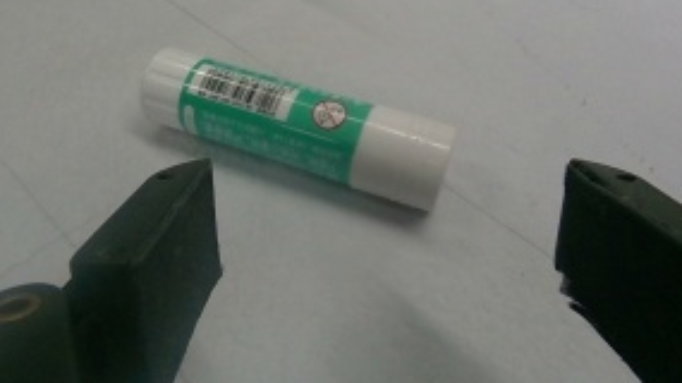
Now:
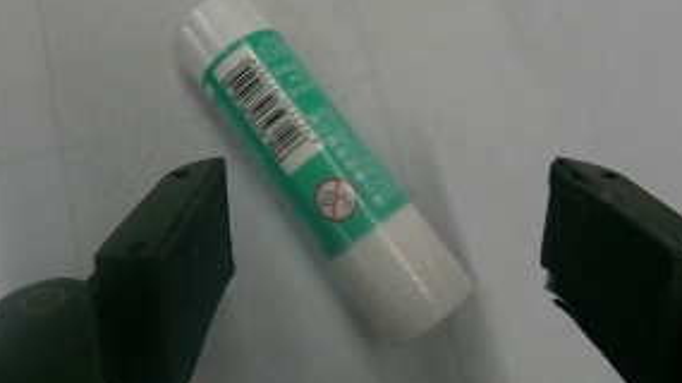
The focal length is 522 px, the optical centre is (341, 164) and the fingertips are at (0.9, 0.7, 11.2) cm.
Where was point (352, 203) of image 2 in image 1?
[342, 111]
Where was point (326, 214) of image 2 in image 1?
[327, 126]
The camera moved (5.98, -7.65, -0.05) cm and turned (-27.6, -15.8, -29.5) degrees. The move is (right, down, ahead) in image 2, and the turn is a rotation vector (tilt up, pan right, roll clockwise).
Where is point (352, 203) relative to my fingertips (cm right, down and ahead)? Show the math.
Match in image 1: (342, 111)
Lens distortion: small
Without the rotation = (342, 111) rotated by (27.6, 15.8, 29.5) degrees = (609, -126)
Parallax in y = -126 - 203 = -329 px
Pixels from centre = -126 - 164 = -290 px
Depth = (focal length * move down - pixels from centre * move ahead) / parallax = (522 * (-7.65) - (-290) * (-0.05)) / (-329) = (-3993.3 - 14.5) / (-329) = -4007.8 / (-329) = 12.2 cm
Right of the camera = (x - centre x) * depth / focal length = (352 - 341) * 12.2 / 522 = 0.3 cm
Down from the camera = (y - centre y) * depth / focal length = (203 - 164) * 12.2 / 522 = 0.9 cm
Offset = (right, down, depth) - fingertips = (0.3, 0.9, 12.2) - (0.9, 0.7, 11.2) = (-0.6, 0.2, 1.0) cm
If I closed now, would that point be between the fingertips? maybe
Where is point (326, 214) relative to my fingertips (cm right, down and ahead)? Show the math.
Match in image 1: (327, 126)
Lens distortion: small
Without the rotation = (327, 126) rotated by (27.6, 15.8, 29.5) degrees = (580, -116)
Parallax in y = -116 - 214 = -330 px
Pixels from centre = -116 - 164 = -280 px
Depth = (focal length * move down - pixels from centre * move ahead) / parallax = (522 * (-7.65) - (-280) * (-0.05)) / (-330) = (-3993.3 - 14) / (-330) = -4007.3 / (-330) = 12.1 cm
Right of the camera = (x - centre x) * depth / focal length = (326 - 341) * 12.1 / 522 = -0.3 cm
Down from the camera = (y - centre y) * depth / focal length = (214 - 164) * 12.1 / 522 = 1.2 cm
Offset = (right, down, depth) - fingertips = (-0.3, 1.2, 12.1) - (0.9, 0.7, 11.2) = (-1.2, 0.5, 0.9) cm
If I closed now, would that point be between the fingertips? maybe
